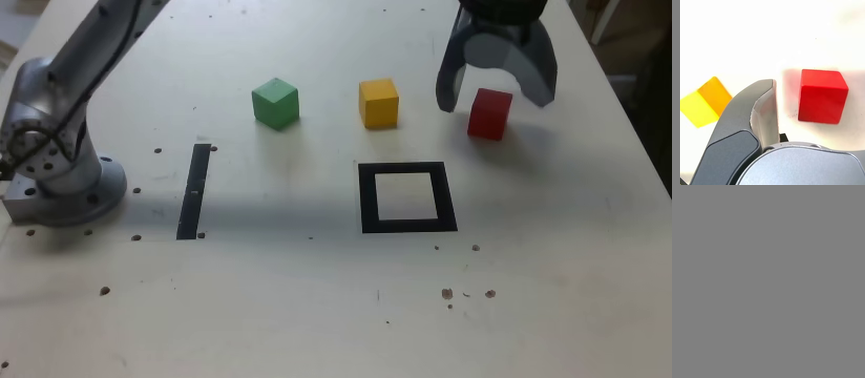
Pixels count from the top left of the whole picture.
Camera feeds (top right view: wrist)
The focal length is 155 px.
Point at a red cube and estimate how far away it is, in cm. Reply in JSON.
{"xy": [822, 96], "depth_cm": 13.8}
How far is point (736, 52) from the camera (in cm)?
17.2
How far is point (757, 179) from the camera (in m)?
0.05
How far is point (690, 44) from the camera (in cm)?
17.6
